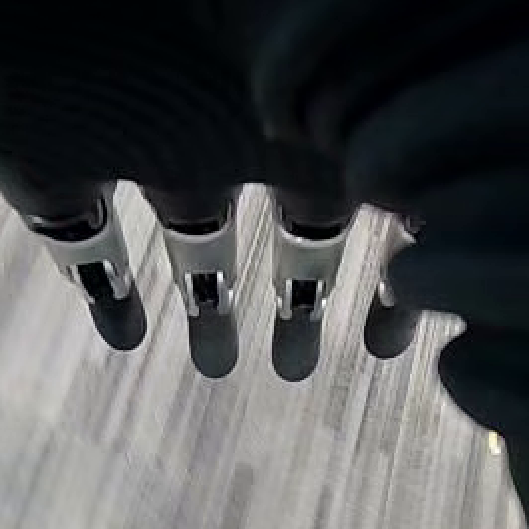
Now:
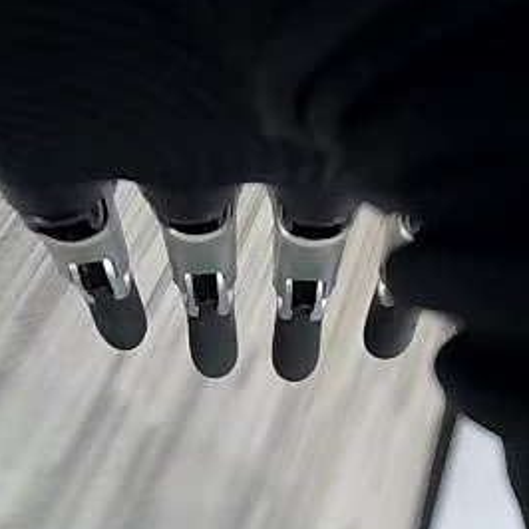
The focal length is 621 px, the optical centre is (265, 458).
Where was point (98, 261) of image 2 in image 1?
on the gripper
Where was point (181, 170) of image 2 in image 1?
on the gripper
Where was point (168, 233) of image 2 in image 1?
on the gripper
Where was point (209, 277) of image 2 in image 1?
on the gripper
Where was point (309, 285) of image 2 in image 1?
on the gripper
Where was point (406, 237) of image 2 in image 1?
on the gripper
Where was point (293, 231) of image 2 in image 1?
on the gripper
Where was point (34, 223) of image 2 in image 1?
on the gripper
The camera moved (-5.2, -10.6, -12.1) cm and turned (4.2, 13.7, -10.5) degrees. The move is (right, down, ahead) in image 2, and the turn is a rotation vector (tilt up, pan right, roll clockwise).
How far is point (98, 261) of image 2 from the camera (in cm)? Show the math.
In image 1: it moves with the camera, so can't triangulate
Depth: about 13.9 cm
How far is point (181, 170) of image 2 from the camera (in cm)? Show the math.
In image 1: it moves with the camera, so can't triangulate
Depth: about 8.2 cm
